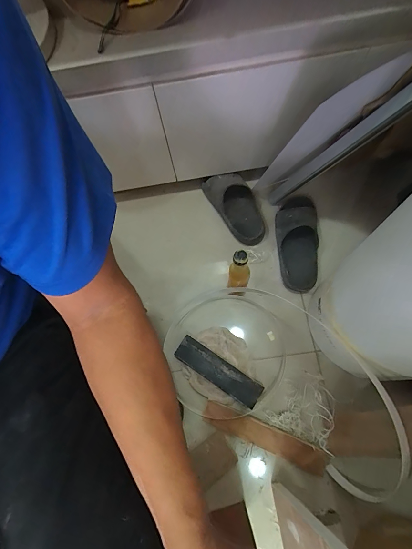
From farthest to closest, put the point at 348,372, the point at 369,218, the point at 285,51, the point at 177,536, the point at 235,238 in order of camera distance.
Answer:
the point at 369,218 > the point at 235,238 > the point at 348,372 > the point at 285,51 > the point at 177,536

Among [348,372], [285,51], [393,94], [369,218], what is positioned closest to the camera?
[393,94]

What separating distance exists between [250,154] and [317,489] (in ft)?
2.729

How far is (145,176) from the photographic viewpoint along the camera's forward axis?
774 mm

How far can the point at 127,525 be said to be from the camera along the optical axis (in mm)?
274

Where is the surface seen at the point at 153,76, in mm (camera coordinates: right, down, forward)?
(-97, -369, 533)

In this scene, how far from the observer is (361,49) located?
1.706ft

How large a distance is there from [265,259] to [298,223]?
12.2 centimetres

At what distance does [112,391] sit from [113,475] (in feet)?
0.295

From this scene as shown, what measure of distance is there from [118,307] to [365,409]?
0.525 meters

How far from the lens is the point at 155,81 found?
1.770ft

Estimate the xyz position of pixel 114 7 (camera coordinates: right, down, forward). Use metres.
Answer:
(-0.160, -0.468, 0.502)

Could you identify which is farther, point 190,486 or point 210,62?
point 210,62

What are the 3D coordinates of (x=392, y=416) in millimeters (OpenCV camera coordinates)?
(324, 246, 498)

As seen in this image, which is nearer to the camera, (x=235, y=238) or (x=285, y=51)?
(x=285, y=51)

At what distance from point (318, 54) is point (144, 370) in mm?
629

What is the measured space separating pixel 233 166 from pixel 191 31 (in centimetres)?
35.1

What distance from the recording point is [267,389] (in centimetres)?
67.8

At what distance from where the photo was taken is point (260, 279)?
2.644 feet

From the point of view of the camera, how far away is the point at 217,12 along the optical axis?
28.61 inches

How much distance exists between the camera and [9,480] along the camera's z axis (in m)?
0.273

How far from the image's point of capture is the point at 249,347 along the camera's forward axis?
718mm

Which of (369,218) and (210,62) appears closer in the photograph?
(210,62)
